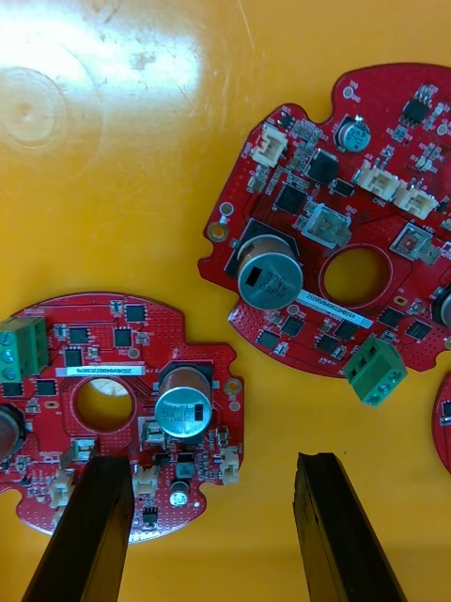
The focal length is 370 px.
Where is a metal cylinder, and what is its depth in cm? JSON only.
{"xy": [265, 270], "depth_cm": 9.0}
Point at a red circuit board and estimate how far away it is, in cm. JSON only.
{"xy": [51, 427], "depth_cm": 12.2}
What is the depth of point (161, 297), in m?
0.116
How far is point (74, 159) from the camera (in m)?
0.101
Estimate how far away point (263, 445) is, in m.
0.139
